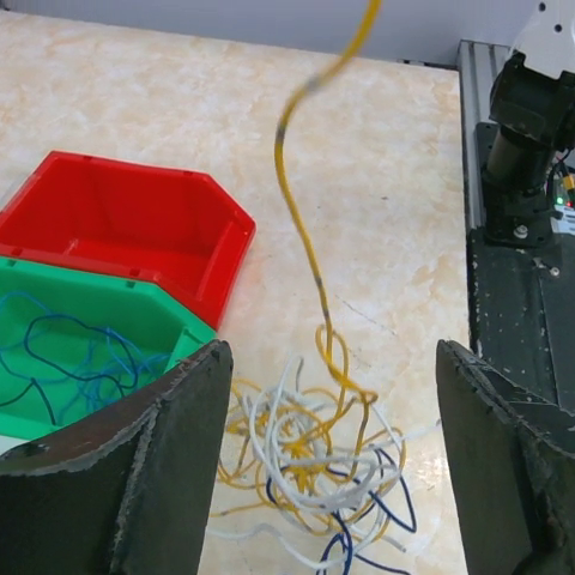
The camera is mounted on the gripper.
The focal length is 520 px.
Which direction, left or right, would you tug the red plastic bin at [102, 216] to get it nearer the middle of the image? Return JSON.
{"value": "right"}
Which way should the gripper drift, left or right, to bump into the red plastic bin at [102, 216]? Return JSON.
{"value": "left"}
